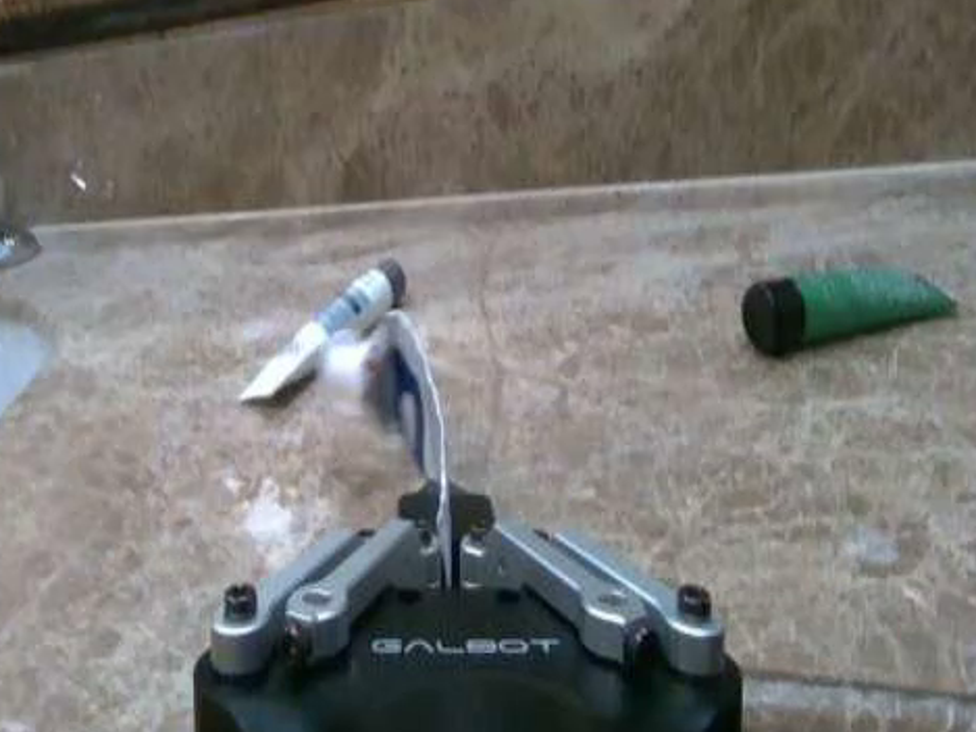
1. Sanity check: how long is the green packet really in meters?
0.093 metres
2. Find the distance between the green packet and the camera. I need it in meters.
0.316 metres
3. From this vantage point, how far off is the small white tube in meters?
0.375 metres
